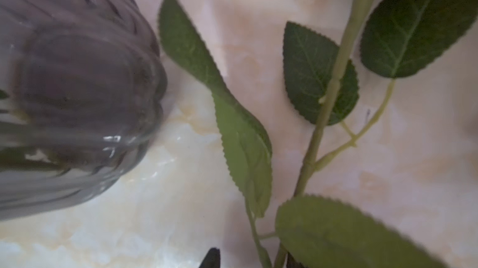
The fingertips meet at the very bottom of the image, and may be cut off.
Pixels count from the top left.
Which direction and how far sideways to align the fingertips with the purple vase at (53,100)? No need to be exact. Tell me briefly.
Probably 5 centimetres to the left.
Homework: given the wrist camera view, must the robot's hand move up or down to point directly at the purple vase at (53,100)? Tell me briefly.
Up in the wrist-cam view.
